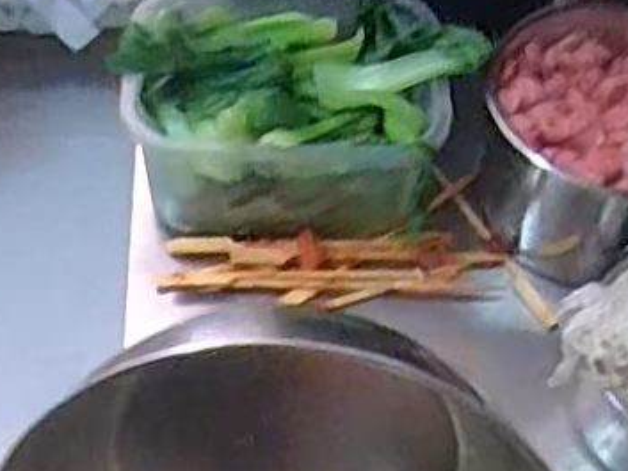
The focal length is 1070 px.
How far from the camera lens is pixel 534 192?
0.671 meters

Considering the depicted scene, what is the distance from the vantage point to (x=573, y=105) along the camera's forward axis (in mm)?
675

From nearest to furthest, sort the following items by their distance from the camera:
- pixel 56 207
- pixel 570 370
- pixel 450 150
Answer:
pixel 570 370 → pixel 450 150 → pixel 56 207

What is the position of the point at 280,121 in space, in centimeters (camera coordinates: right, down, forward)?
(-2.0, -6.6, 61.7)

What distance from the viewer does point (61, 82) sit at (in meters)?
1.864

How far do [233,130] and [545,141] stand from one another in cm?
18.3

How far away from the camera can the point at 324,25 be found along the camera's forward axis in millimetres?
673

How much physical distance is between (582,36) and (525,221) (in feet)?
0.409

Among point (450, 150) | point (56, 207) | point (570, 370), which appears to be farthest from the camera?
point (56, 207)

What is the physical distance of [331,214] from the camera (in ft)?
2.123

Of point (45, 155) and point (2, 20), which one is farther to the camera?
point (45, 155)

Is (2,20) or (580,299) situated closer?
(580,299)

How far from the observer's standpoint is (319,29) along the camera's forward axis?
2.209 feet

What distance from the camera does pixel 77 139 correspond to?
1.878m

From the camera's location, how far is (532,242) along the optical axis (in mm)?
676

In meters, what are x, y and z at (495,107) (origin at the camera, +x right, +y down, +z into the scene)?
(0.106, -0.075, 0.634)

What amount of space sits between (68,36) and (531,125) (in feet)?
3.861

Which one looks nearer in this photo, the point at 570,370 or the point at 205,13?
the point at 570,370

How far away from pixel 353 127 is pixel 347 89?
0.076 ft

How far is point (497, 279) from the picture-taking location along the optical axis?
673mm

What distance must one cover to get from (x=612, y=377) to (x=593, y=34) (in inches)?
9.63

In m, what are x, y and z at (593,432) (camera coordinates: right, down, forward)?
(0.156, 0.110, 0.612)

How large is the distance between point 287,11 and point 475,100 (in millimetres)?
136
